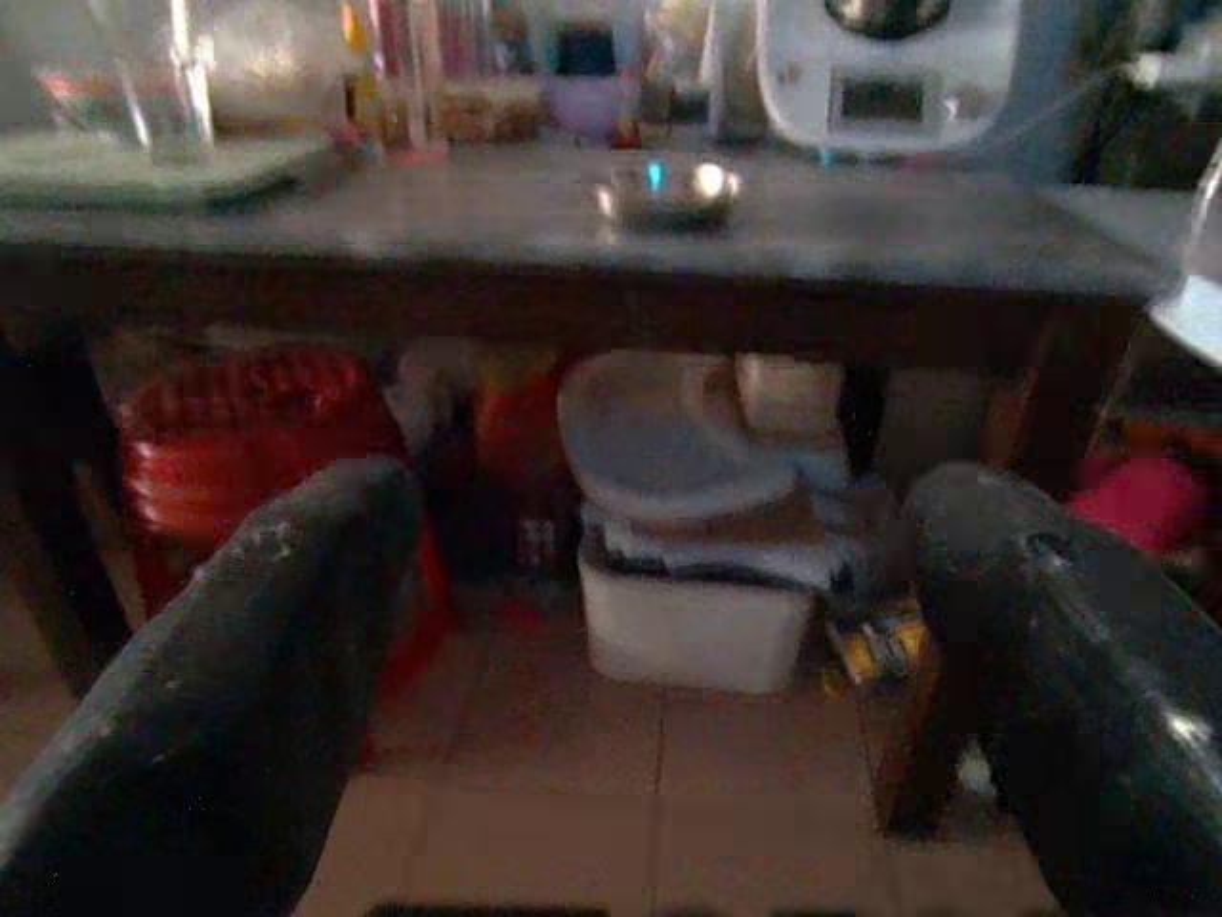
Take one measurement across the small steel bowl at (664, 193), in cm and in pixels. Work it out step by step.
Real size ≈ 11.7 cm
Edge pixels: (594, 193), (739, 193)
Size in pixels = 739 - 594 = 145 px
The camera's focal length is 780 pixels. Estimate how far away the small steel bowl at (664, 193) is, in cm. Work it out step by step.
Distance = focal length × real size / size in pixels = 780 × 11.7 / 145 = 62.9 cm
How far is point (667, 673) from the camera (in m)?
1.053
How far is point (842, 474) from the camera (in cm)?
107.1
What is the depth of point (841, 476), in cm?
107.0
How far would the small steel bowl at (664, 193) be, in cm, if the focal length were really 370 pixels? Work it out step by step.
Distance = focal length × real size / size in pixels = 370 × 11.7 / 145 = 29.9 cm
